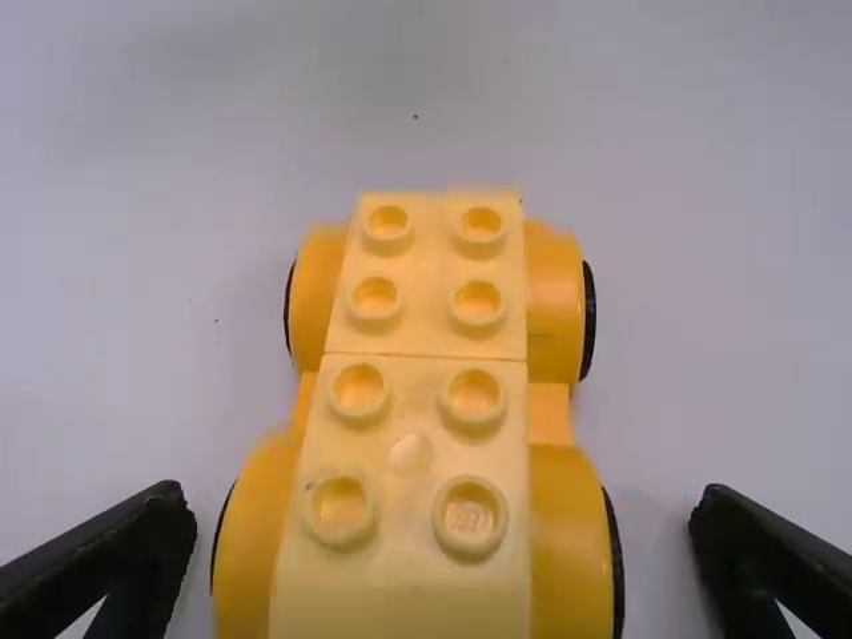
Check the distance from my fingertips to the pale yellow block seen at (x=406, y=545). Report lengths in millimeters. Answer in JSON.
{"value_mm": 31}
